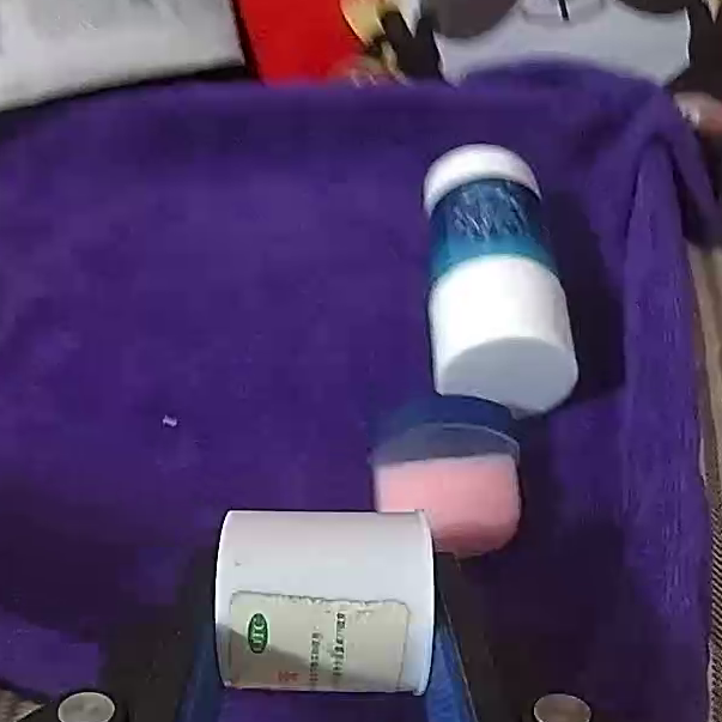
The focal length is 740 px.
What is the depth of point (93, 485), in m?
0.205
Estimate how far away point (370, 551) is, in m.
0.103
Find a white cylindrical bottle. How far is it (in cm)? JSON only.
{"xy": [498, 308], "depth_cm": 17.2}
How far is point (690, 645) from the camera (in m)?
0.119
